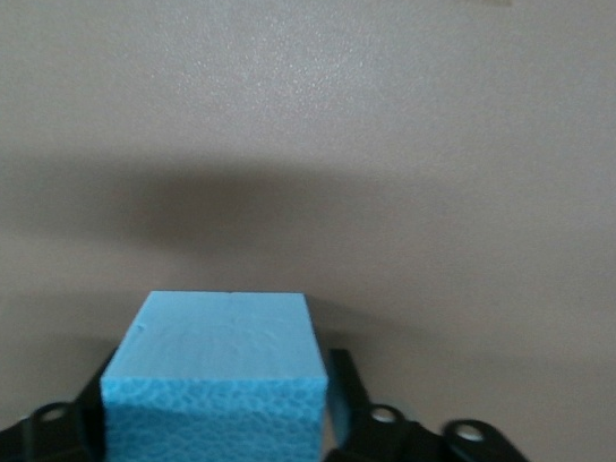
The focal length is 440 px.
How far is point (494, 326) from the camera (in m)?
0.17
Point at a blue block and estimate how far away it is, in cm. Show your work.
Pixel: (214, 379)
Edge pixels: (101, 379), (326, 379)
Apparent span = 326 - 101 = 225 px
Real span ≈ 5.7 cm
Depth = focal length * real span / apparent span = 440 * 5.7 / 225 = 11.1 cm
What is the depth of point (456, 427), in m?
0.10
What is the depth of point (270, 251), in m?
0.16
